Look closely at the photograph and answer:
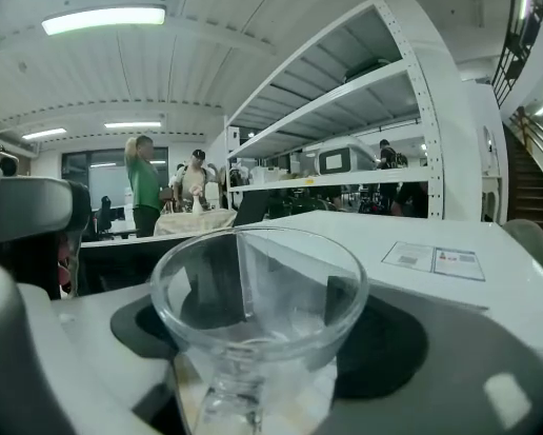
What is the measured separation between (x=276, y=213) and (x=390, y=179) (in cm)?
113.5

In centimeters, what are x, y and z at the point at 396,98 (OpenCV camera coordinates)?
(68.6, -61.9, 59.3)

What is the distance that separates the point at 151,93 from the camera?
1.882m

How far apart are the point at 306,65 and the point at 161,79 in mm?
2423

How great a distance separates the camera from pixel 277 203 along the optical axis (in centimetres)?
153.2

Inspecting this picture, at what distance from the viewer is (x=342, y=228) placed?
0.913 ft

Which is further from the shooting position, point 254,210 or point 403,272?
point 254,210

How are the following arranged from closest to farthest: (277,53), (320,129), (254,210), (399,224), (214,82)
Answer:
(399,224) → (254,210) → (320,129) → (277,53) → (214,82)

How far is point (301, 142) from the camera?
1.464m

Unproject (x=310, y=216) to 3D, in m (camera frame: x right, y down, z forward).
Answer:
(0.101, -0.002, 0.400)

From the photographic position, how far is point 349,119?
3.043 ft

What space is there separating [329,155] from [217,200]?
4040 mm

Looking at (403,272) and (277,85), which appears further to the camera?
(277,85)

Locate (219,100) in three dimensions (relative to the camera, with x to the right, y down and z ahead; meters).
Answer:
(-1.060, -2.374, 2.644)

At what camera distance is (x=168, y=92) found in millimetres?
2004

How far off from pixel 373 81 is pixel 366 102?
27.8 centimetres

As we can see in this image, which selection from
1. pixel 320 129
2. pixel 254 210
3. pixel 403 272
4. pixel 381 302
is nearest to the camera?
pixel 381 302

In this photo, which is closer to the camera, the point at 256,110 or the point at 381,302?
the point at 381,302

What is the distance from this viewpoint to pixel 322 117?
2.974 ft

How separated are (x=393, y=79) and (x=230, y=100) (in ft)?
10.560

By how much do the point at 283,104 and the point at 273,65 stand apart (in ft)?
3.193

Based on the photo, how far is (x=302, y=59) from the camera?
757 mm

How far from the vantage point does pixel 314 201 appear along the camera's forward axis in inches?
47.08
